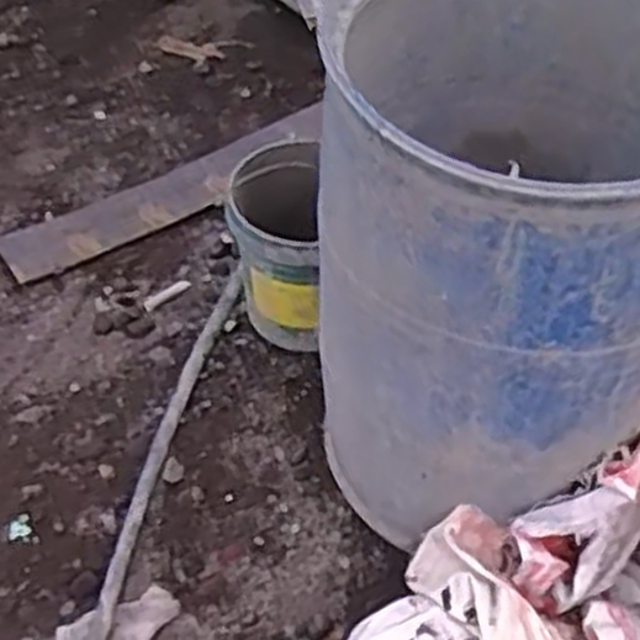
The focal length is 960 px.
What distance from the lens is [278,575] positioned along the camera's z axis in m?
1.483

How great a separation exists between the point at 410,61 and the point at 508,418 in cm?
51.3

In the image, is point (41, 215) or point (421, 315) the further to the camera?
point (41, 215)

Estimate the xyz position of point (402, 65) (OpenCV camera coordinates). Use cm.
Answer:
(11.5, -35.2, 132.1)

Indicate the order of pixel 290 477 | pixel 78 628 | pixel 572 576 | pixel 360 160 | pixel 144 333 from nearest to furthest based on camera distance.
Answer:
pixel 360 160 < pixel 572 576 < pixel 78 628 < pixel 290 477 < pixel 144 333

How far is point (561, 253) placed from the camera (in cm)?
95.6

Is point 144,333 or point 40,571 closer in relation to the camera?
point 40,571

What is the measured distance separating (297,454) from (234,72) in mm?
1020

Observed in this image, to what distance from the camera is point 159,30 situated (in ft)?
7.750

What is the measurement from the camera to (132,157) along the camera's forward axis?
6.871 ft

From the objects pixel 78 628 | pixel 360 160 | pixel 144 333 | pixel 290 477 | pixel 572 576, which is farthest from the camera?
pixel 144 333

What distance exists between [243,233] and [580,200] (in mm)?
786

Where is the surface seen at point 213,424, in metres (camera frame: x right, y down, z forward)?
(-0.177, 0.177, 1.643)

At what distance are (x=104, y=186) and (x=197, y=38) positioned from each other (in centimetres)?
50.3

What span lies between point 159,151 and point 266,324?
587 mm

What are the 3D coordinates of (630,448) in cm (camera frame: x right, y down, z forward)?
(41.5, 17.2, 124.5)

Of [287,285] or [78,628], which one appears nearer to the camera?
[78,628]

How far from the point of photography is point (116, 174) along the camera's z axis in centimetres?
202.6

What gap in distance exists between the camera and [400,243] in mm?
1047

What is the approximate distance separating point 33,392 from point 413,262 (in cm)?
90.6

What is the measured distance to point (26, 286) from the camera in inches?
72.67

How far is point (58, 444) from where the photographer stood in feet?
5.325

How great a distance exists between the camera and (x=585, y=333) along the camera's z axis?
103.9 centimetres
